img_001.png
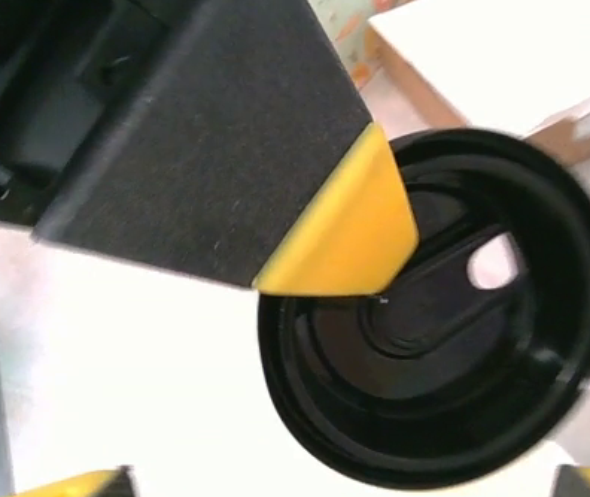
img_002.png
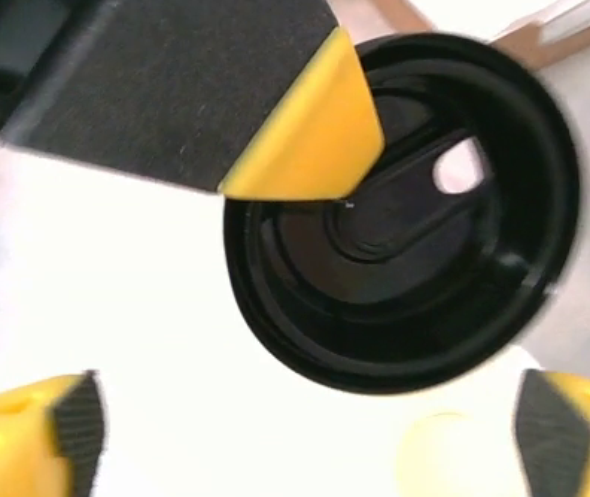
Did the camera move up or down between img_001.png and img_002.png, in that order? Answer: down
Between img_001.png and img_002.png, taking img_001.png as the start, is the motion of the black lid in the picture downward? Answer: no
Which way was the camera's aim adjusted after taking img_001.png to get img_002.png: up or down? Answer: down
